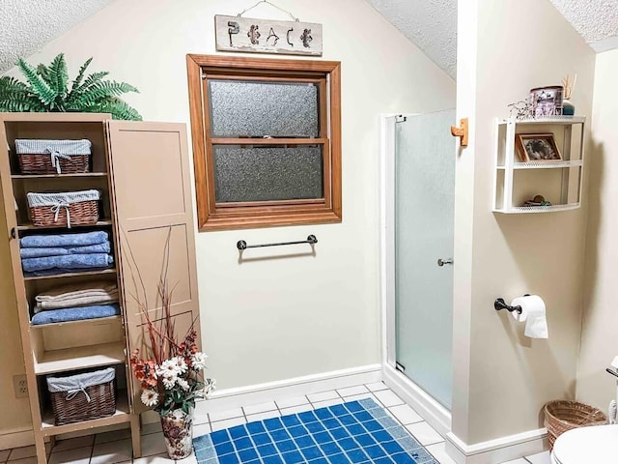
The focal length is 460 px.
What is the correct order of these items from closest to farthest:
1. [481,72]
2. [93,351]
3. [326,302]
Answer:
[481,72] < [93,351] < [326,302]

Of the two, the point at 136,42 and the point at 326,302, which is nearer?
the point at 136,42

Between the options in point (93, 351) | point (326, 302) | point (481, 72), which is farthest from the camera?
point (326, 302)

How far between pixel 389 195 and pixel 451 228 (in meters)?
0.58

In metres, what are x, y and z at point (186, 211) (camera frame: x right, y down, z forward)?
(-0.59, -0.10, 2.25)

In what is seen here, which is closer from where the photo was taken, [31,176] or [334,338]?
[31,176]

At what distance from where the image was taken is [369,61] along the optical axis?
2.66 m

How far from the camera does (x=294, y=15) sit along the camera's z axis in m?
2.50

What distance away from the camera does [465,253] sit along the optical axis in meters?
1.98

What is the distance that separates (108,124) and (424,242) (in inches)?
65.7

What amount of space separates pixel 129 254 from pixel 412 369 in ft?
5.60

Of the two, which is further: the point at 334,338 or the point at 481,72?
the point at 334,338

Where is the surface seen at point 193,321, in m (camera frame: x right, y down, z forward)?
(-0.58, 0.45, 2.35)

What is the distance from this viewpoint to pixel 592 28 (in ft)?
6.27

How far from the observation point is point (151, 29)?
90.6 inches

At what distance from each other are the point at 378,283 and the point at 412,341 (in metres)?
0.40

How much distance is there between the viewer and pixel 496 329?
203 cm

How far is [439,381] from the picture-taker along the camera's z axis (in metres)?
2.46

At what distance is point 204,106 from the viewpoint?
247cm

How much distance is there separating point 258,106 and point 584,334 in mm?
2020

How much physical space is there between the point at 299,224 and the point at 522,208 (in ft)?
4.00

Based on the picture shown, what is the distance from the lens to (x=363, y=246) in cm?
283

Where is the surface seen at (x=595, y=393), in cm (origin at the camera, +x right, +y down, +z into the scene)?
(132, 74, 213)
